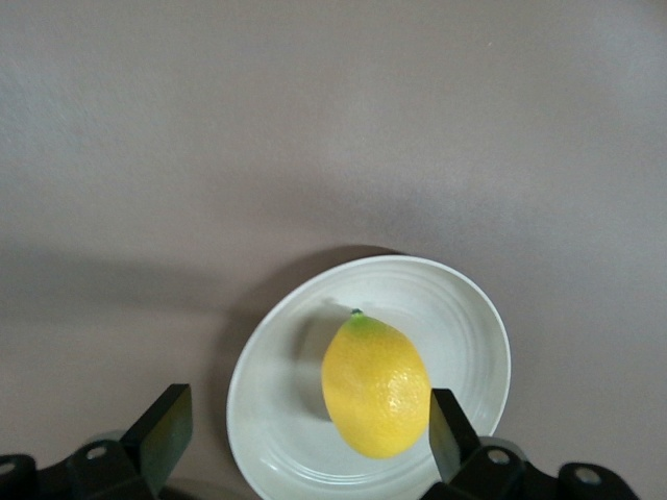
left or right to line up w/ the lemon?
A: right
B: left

A

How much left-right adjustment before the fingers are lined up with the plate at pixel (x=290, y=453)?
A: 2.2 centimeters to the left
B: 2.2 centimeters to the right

A

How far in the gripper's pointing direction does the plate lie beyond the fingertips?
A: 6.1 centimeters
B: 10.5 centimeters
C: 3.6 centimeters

B

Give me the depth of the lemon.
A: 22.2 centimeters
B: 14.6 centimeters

A

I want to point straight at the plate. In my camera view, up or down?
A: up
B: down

B

